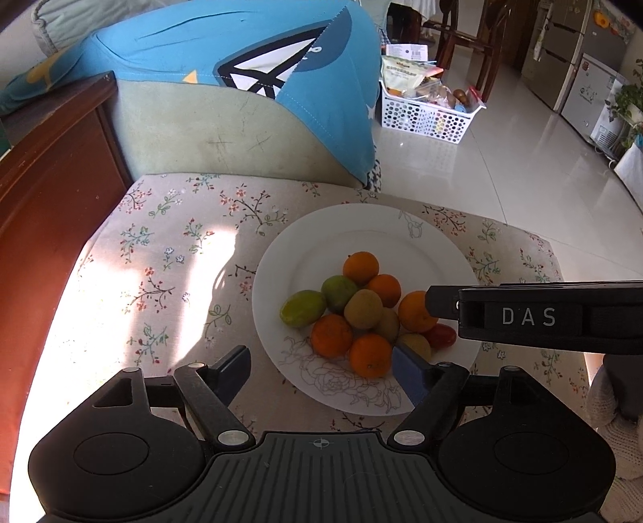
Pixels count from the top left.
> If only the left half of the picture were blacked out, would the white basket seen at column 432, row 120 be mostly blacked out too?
no
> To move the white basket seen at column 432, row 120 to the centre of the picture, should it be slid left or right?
left
